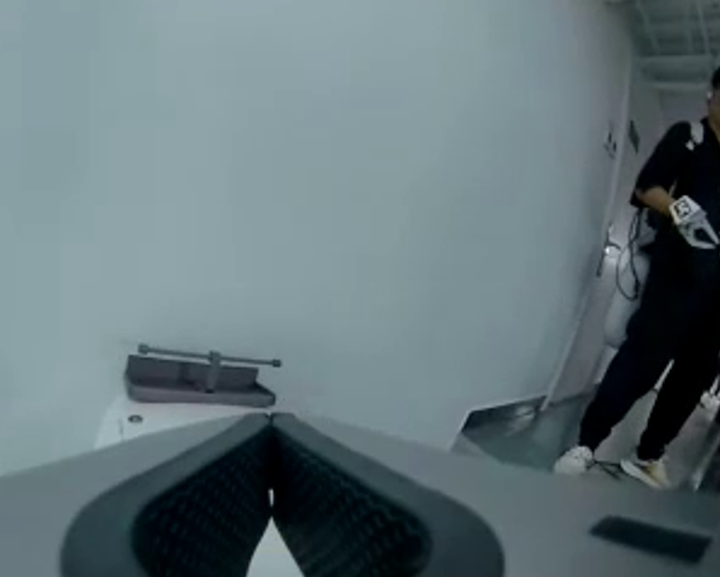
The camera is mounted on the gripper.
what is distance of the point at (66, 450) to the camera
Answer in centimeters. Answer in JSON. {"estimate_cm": 53.8}
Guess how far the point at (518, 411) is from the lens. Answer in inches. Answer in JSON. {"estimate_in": 69.7}
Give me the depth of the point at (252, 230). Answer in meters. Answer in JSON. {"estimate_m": 0.661}
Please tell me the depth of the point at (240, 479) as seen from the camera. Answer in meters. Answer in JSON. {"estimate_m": 0.092}
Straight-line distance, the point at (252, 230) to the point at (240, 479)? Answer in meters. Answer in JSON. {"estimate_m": 0.616}
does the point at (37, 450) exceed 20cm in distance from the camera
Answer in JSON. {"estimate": true}
